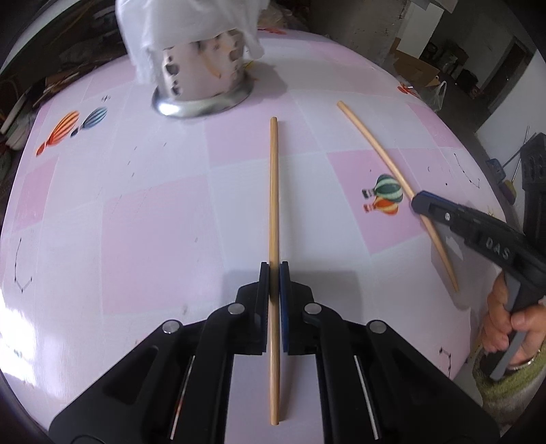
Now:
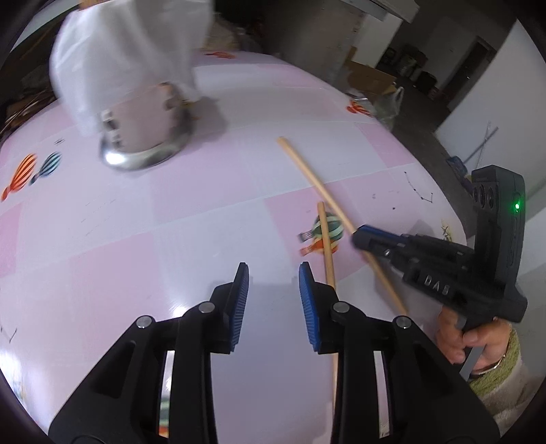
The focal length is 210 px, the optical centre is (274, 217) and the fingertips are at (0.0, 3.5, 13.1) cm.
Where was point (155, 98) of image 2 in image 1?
[220, 47]
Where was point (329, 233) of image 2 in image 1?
[389, 195]
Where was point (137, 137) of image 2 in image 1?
[196, 84]
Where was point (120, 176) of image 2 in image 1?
[173, 123]
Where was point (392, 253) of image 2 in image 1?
[453, 217]
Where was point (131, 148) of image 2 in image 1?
[188, 96]
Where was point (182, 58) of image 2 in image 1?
[251, 12]
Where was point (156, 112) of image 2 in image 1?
[219, 61]
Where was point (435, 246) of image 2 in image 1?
[489, 218]
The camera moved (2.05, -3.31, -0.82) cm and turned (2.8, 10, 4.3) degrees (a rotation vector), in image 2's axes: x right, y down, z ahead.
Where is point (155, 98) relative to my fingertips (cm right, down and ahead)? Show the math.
Match in image 1: (220, 47)
Lens distortion: too large to triangulate
Depth by eye ≈ 13.2 cm
Right of the camera ≈ -9.8 cm
Down from the camera ≈ -9.7 cm
From the fingertips = (right, down, depth) - fingertips = (-9.8, -9.7, 13.2) - (0.0, 3.5, 13.1) = (-9.8, -13.2, 0.1) cm
Would the fingertips close on that exact spot? no
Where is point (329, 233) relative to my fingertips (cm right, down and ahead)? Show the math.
Match in image 1: (389, 195)
Lens distortion: too large to triangulate
Depth by eye ≈ 19.3 cm
Right of the camera = (x - centre x) · depth / focal length = (329 - 274) · 19.3 / 210 = 5.1 cm
Down from the camera = (y - centre y) · depth / focal length = (233 - 217) · 19.3 / 210 = 1.5 cm
From the fingertips = (right, down, depth) - fingertips = (5.1, 1.5, 19.3) - (0.0, 3.5, 13.1) = (5.1, -2.0, 6.2) cm
Would the fingertips close on that exact spot? no
